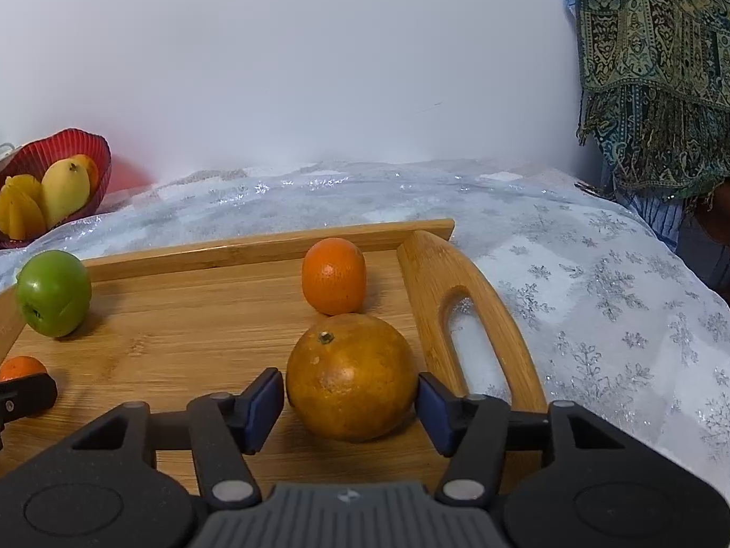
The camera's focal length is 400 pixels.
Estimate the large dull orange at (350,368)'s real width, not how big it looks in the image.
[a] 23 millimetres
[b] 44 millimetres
b
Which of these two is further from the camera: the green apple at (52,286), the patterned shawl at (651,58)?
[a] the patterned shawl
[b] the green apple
a
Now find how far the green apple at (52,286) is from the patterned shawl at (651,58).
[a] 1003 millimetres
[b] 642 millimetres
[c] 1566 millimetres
b
